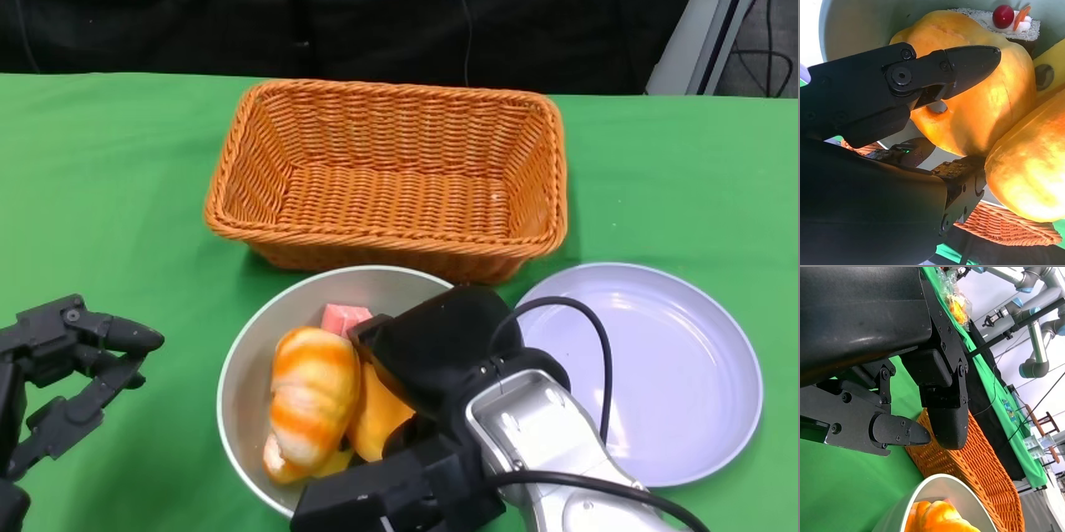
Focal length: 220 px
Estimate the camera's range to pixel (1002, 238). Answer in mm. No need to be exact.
It's roughly 357mm from the lens.
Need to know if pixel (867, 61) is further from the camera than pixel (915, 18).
no
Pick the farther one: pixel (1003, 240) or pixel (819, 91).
Pixel (1003, 240), by depth.
